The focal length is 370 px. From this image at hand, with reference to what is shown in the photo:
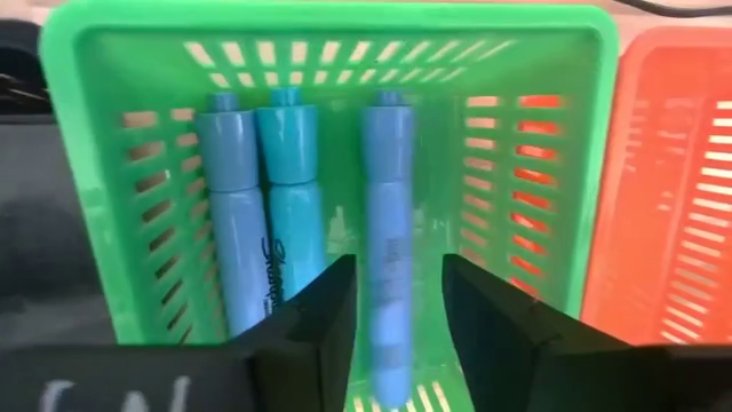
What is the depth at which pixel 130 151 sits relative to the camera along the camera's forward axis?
0.08 meters

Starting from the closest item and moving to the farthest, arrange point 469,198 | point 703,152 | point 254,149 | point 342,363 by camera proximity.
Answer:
point 342,363, point 254,149, point 469,198, point 703,152

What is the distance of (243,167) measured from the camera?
11.0 cm

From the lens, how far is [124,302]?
0.237ft

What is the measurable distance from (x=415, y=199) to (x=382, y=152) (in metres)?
0.03

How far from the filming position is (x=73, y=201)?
0.12 m

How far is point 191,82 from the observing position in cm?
9.3

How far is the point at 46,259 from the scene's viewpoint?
0.12 m

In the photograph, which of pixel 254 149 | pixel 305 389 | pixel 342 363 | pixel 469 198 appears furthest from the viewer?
pixel 469 198

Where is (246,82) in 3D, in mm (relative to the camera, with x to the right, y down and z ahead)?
(-34, -35, 102)

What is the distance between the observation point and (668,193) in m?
0.17

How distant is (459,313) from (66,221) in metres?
0.12

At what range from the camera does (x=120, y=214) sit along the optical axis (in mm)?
71

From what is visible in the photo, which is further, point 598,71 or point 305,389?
point 598,71

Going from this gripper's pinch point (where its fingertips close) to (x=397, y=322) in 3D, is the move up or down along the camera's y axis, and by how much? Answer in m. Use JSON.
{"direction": "down", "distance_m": 0.020}

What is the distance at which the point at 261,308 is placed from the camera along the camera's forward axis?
0.403ft

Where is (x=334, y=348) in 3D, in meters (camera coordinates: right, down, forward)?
(-0.006, 0.026, 0.069)

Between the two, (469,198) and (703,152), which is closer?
(469,198)

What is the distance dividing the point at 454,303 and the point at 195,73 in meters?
0.09

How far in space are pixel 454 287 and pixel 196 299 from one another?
73 millimetres

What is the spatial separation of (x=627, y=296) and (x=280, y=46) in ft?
0.64

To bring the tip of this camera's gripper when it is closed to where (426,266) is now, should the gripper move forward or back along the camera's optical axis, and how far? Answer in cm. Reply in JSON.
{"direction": "forward", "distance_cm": 4.2}

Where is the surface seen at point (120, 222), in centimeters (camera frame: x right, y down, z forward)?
(-4.8, 0.3, 7.1)

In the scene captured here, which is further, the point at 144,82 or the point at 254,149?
the point at 254,149

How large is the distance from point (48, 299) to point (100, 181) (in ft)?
0.29

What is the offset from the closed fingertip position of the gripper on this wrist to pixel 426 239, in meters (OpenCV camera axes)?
(0.012, -0.007, 0.038)

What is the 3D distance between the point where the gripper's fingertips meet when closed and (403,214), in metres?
0.02
